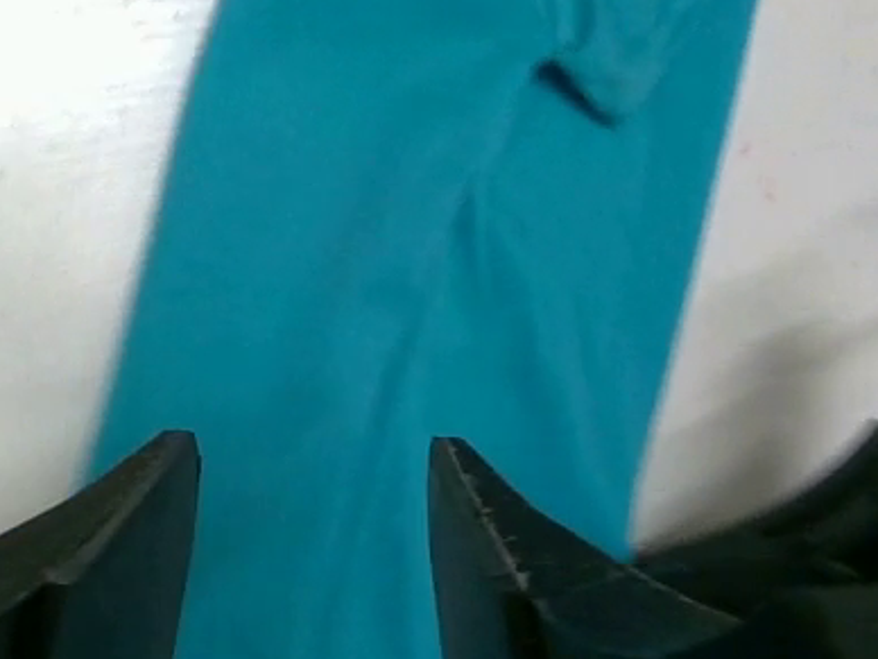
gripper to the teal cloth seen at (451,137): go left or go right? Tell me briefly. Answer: The answer is right.
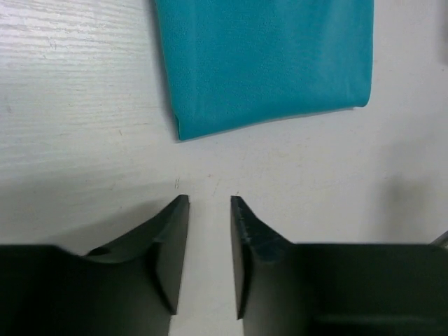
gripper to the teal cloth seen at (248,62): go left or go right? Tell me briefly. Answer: The answer is right.
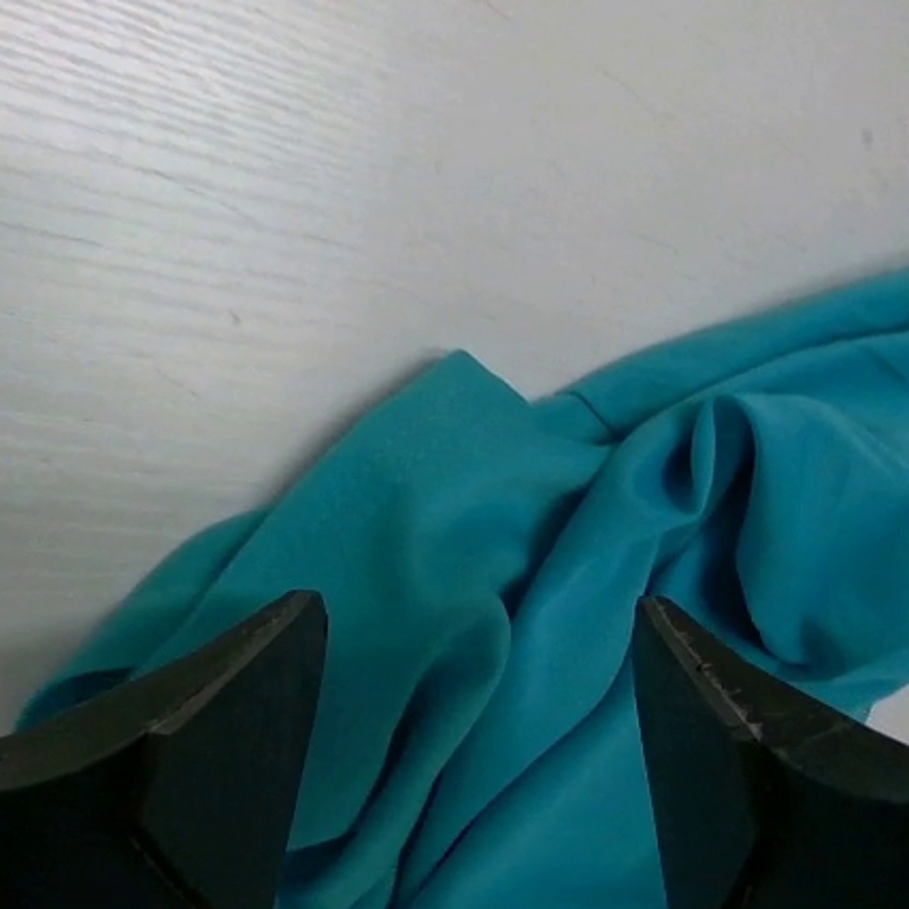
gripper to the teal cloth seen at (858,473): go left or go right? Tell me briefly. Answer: The answer is right.
